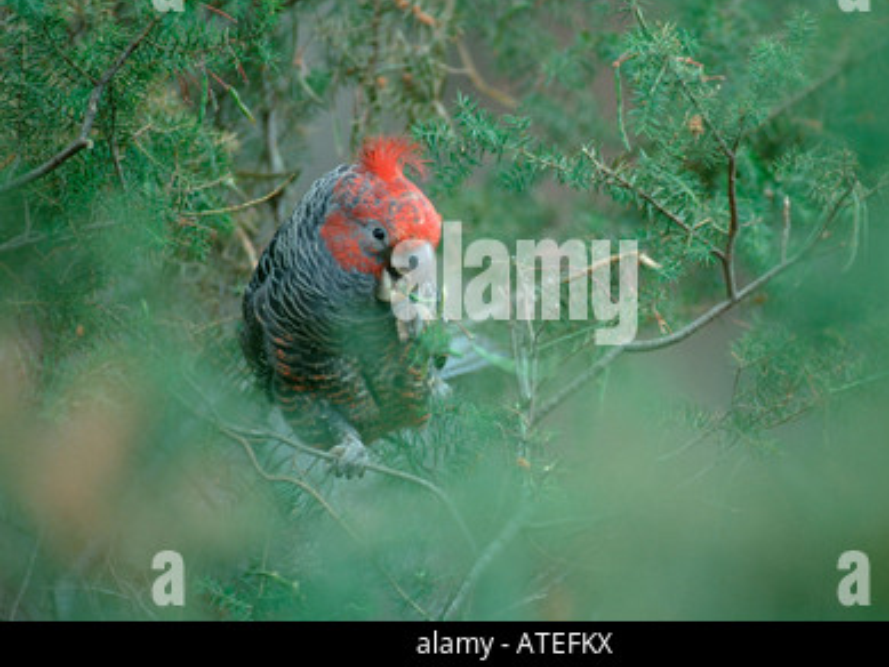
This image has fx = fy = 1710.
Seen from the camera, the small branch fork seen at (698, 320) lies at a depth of 100.4 cm.
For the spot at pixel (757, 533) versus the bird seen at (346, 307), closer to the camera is the spot at pixel (757, 533).
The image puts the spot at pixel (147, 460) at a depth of 110.9 cm.
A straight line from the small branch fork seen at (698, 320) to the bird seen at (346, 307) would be 32.1 cm long.
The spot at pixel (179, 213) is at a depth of 108.3 cm.
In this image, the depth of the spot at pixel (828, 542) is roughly 101.0 cm.
